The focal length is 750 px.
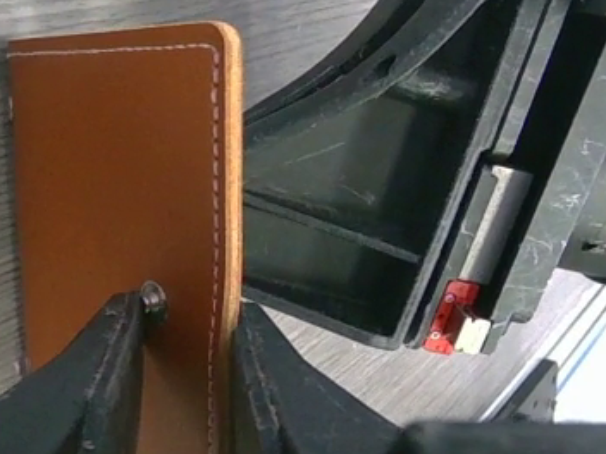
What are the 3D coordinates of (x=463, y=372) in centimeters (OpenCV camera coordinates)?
(9.5, 8.7, 46.7)

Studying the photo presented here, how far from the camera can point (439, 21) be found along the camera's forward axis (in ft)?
0.53

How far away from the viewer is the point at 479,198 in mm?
169

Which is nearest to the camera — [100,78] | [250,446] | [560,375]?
[250,446]

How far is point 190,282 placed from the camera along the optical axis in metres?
0.13

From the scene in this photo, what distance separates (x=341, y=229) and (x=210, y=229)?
59mm

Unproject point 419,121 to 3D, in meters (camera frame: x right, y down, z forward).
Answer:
(0.026, -0.024, 0.174)

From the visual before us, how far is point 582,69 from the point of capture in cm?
16.2

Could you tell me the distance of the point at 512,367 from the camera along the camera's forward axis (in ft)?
1.80

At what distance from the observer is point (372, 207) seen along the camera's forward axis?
181mm

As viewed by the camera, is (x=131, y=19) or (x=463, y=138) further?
(x=131, y=19)

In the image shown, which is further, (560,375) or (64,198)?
(560,375)

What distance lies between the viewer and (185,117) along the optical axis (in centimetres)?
12.4

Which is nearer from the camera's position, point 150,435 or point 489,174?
point 150,435

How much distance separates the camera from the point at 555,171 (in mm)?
165

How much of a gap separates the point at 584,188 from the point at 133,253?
9.7 cm

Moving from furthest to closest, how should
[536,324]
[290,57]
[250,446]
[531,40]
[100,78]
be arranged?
[536,324] > [290,57] > [531,40] > [100,78] > [250,446]

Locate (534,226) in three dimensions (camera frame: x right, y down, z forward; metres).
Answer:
(0.049, 0.000, 0.169)

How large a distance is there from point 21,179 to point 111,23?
0.175 ft

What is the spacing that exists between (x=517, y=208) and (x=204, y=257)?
0.08 meters

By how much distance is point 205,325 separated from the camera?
126mm

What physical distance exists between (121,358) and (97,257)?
5.0cm

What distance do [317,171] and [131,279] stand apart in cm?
5.6
